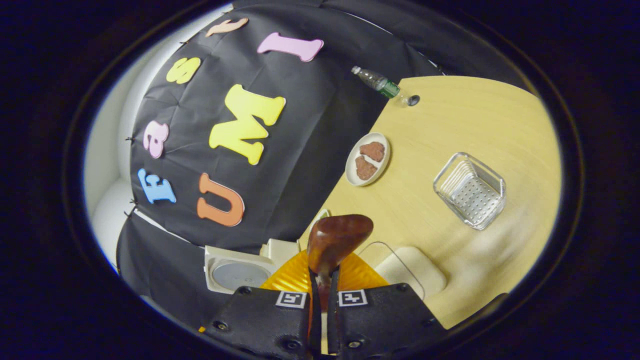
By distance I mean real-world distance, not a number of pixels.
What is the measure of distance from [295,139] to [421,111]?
1.677 feet

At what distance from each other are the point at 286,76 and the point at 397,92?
46.4 cm

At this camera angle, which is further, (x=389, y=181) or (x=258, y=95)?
(x=258, y=95)

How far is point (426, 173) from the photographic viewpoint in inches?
11.83

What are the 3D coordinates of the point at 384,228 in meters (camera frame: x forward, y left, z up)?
(0.355, -0.154, -0.123)

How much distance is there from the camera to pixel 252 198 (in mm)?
759

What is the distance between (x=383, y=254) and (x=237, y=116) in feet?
2.642

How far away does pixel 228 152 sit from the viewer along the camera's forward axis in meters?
0.670

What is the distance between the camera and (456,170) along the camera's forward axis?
0.750ft

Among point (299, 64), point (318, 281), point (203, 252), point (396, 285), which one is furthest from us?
point (203, 252)

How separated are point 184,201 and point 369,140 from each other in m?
0.987

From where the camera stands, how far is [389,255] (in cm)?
28.8

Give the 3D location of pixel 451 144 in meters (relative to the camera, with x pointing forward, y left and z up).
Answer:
(0.247, -0.278, 0.094)

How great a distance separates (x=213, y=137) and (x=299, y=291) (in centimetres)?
82.8

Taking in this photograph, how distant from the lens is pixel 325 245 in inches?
3.02

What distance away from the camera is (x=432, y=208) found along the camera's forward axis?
0.840 feet

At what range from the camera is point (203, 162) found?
2.145 feet

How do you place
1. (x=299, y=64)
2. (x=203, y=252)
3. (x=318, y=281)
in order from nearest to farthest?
1. (x=318, y=281)
2. (x=299, y=64)
3. (x=203, y=252)

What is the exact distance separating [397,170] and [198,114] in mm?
915

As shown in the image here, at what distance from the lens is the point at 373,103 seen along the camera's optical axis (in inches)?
24.15

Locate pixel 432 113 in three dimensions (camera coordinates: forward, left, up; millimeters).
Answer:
(309, -294, 210)

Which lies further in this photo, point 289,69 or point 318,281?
point 289,69

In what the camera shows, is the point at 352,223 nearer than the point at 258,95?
Yes
